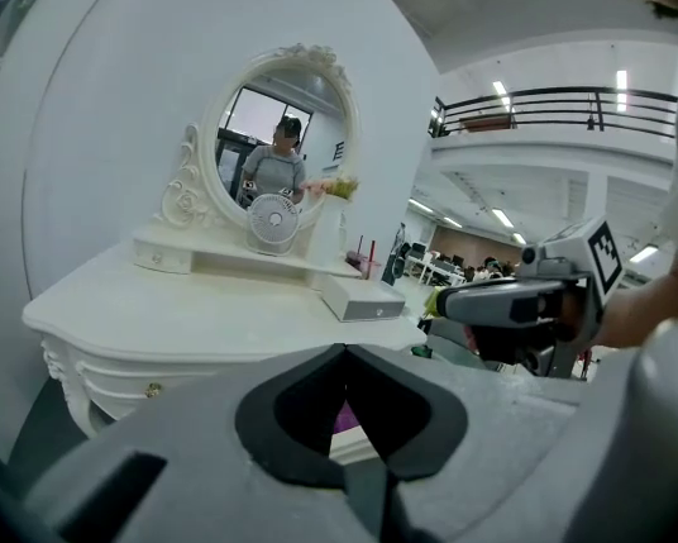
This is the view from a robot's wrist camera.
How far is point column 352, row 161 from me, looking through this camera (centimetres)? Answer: 65.9 centimetres.
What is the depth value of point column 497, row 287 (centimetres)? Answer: 12.4 centimetres.
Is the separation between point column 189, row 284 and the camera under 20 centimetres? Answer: No.
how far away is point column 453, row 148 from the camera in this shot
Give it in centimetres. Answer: 235.1 centimetres.
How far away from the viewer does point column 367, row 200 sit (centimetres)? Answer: 77.8 centimetres.
